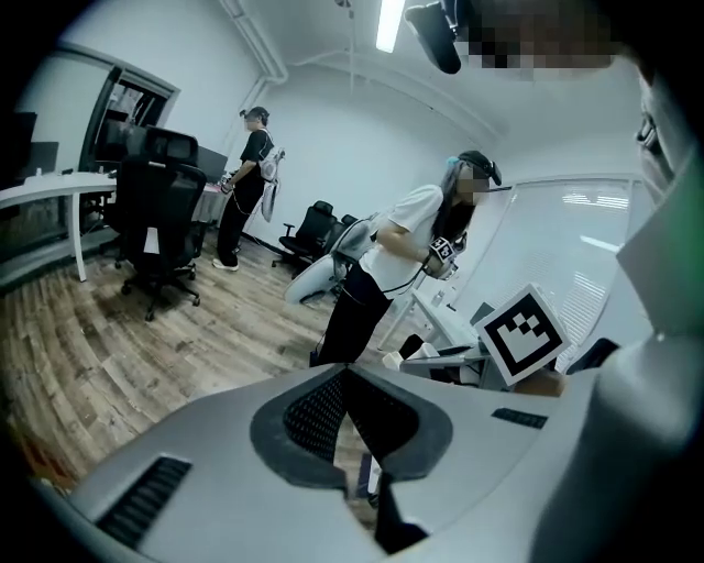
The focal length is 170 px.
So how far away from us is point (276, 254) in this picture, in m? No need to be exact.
Looks like 2.77 m.

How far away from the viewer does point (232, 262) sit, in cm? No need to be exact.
Looks like 169 cm.

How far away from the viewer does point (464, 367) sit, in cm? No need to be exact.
Maybe 14 cm.

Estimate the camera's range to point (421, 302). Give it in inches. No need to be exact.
Close to 52 in.

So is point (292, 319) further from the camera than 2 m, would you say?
no

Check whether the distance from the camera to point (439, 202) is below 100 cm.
yes

